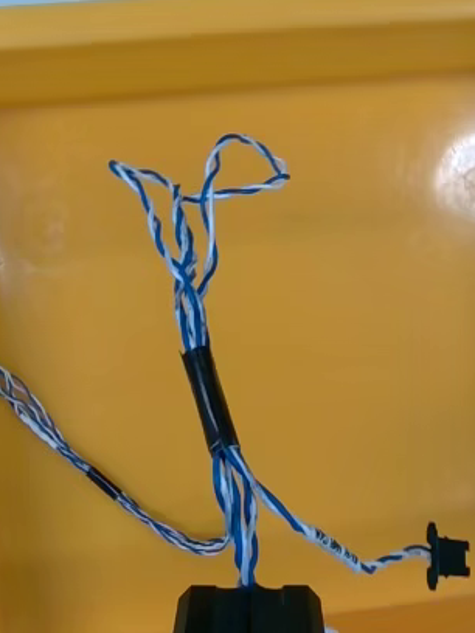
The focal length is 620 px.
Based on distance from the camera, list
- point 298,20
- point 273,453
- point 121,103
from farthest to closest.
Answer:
1. point 273,453
2. point 121,103
3. point 298,20

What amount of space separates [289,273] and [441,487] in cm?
13.6

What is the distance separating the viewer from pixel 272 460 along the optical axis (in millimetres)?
305

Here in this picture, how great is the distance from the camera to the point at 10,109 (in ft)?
0.921

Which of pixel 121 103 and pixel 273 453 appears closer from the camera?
pixel 121 103

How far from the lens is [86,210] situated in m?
0.287

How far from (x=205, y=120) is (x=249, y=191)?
0.127 feet

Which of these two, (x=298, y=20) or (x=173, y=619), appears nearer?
(x=298, y=20)

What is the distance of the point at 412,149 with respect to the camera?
0.293 m

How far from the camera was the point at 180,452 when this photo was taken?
0.989 ft

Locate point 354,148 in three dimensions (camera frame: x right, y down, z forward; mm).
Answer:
(56, -81, 291)

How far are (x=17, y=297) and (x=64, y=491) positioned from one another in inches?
3.80

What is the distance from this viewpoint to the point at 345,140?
0.291 meters

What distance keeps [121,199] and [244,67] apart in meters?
0.082

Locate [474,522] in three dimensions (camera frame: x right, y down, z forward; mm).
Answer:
(123, 107, 315)

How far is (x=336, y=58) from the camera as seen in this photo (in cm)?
25.8

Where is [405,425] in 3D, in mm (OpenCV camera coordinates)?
(85, 55, 307)

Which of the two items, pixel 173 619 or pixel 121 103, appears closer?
pixel 121 103

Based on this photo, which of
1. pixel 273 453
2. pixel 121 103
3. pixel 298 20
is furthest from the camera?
pixel 273 453

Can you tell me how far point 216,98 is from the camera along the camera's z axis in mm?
285

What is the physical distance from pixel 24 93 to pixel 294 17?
123 millimetres

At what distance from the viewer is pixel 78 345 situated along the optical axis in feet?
0.963

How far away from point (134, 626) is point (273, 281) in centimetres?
18.7
